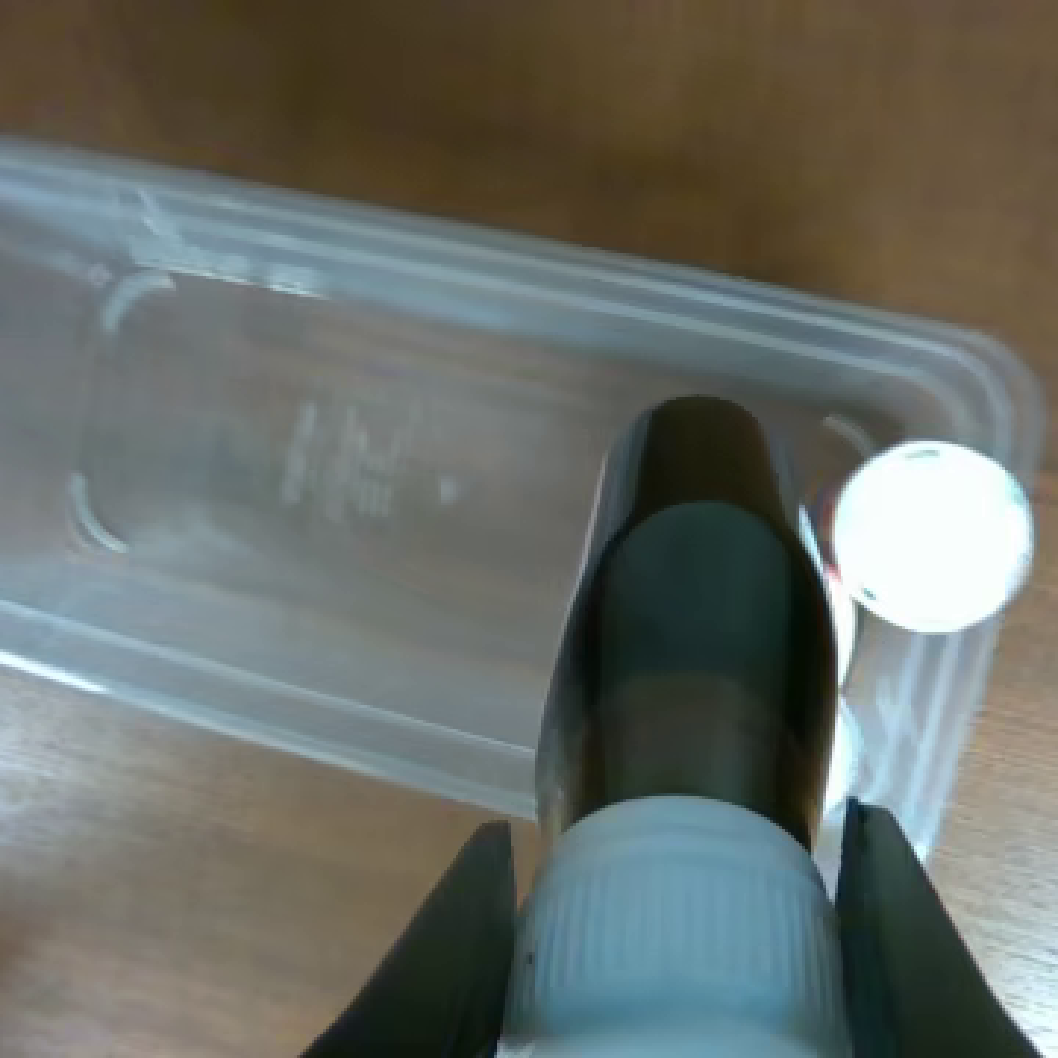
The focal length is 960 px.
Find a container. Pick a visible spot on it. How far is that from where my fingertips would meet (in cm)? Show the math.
Where the fingertips would meet: pixel (618, 876), depth ≈ 9.5 cm
Container: pixel (201, 415), depth ≈ 34.4 cm
Ahead = object depth - fingertip depth = 34.4 - 9.5 = 24.9 cm
Right of the fingertips ≈ -15.1 cm
Down from the fingertips ≈ -7.5 cm
Distance = √(ahead² + right² + down²) = √(24.9² + (-15.1)² + (-7.5)²) = 30.1 cm
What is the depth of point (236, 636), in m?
0.346
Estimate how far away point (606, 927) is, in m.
0.073
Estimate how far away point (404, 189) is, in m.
0.331
